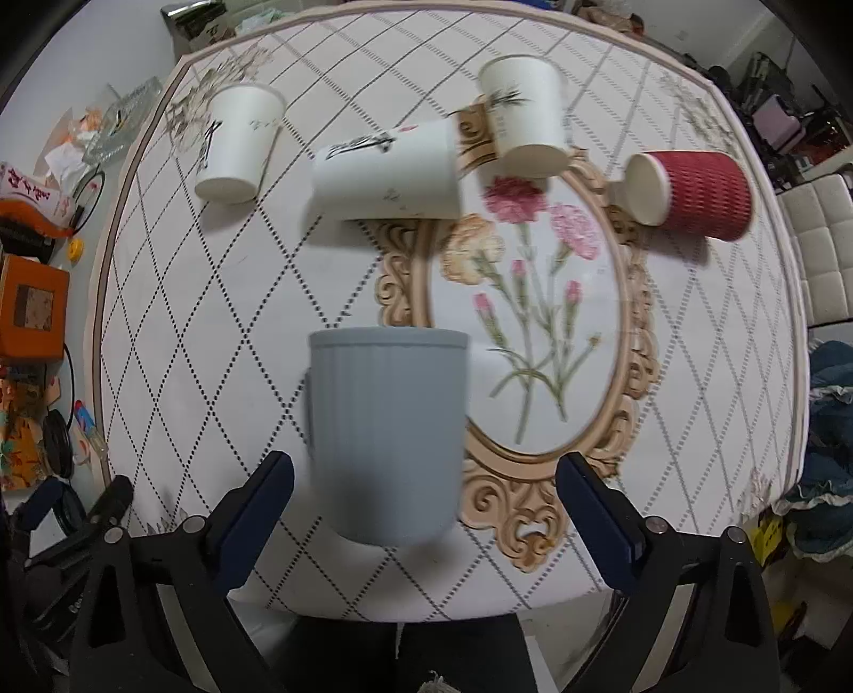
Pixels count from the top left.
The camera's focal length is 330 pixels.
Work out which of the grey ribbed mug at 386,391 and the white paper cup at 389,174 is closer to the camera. grey ribbed mug
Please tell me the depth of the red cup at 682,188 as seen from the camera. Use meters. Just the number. 0.161
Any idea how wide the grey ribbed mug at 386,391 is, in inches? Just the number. 2.9
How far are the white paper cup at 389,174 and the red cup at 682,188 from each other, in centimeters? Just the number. 21.2
